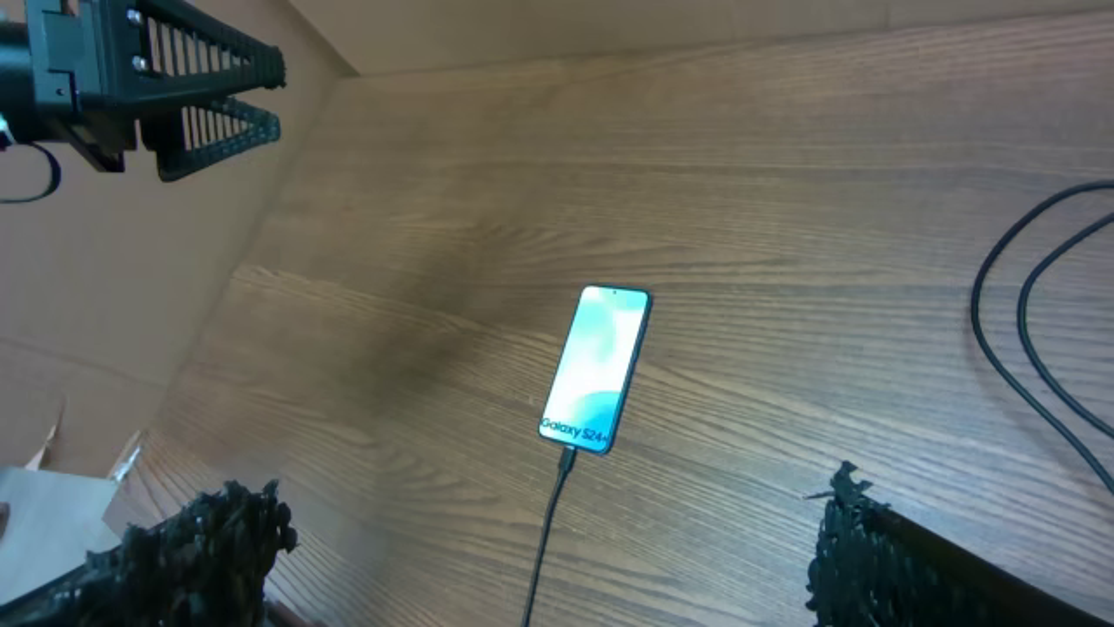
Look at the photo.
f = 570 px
Question: I'm curious how long the phone located at (582, 411) is. Answer in mm. Just the number.
Answer: 158

